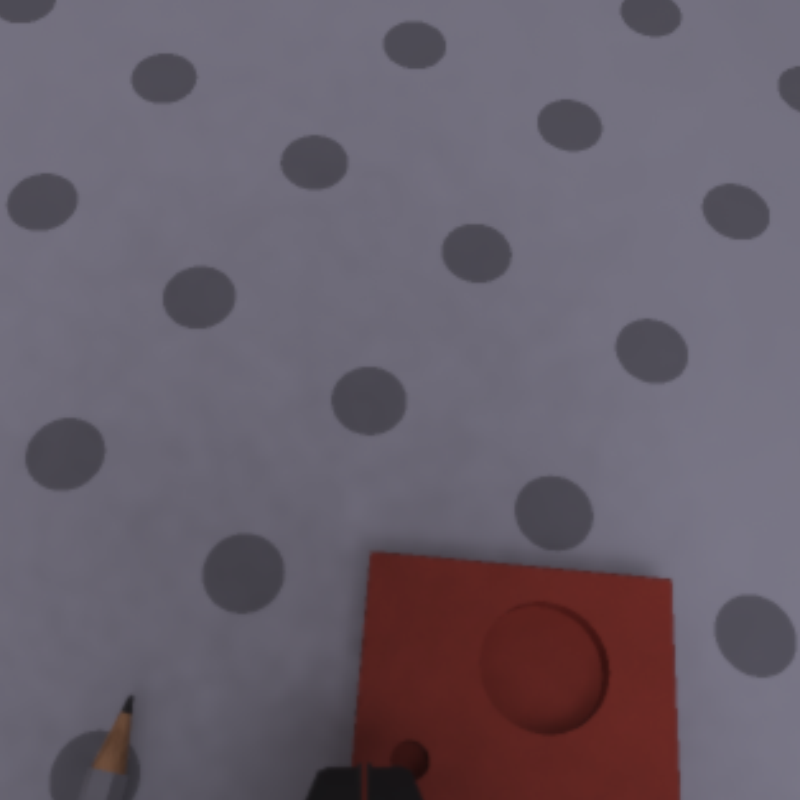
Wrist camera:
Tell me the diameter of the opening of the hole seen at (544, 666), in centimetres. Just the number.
2

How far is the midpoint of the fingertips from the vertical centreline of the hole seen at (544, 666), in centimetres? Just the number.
4

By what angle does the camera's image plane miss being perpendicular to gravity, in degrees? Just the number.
26

